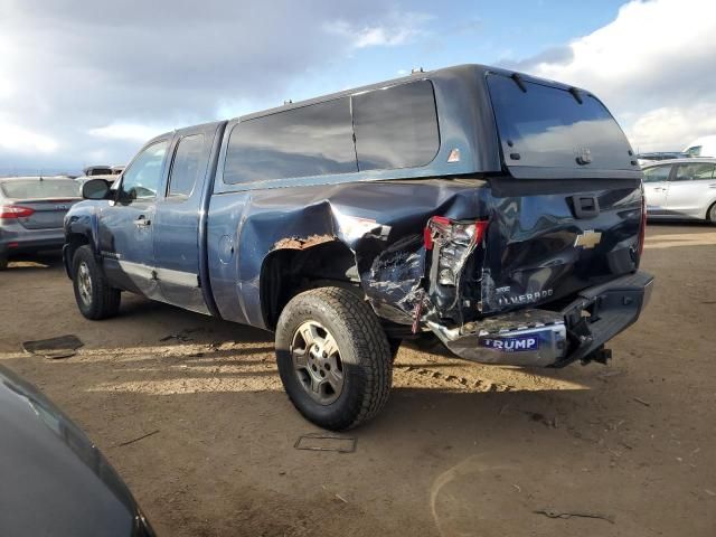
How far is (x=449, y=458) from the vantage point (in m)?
3.16

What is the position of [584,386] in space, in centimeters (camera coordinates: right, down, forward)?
(169, 88, 411)

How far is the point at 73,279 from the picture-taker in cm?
638

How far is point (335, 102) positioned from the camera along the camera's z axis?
11.8 ft

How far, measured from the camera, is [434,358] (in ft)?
15.5

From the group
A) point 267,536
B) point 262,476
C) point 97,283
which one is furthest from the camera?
point 97,283

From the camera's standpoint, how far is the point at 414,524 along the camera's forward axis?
2.57 metres

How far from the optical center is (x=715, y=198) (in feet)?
40.5

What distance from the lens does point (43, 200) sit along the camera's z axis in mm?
9203

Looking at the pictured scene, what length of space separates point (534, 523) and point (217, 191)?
312 centimetres

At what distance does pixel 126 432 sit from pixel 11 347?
2.59 m

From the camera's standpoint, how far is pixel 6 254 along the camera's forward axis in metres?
8.99

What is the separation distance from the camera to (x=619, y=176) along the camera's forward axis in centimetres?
375

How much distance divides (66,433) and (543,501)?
7.14ft

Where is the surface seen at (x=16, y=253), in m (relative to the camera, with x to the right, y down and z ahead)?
(-5.61, -0.25, 9.06)

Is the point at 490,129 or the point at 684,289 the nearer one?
the point at 490,129

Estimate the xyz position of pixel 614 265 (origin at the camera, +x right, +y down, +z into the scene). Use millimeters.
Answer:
(1730, -19, 3723)

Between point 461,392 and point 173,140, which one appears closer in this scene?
point 461,392

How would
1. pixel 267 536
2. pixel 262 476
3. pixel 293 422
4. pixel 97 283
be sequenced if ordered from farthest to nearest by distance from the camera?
pixel 97 283, pixel 293 422, pixel 262 476, pixel 267 536

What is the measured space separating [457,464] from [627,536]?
35.5 inches

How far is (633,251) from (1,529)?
3890mm

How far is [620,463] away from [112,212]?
4.90 meters

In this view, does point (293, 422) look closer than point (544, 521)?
No
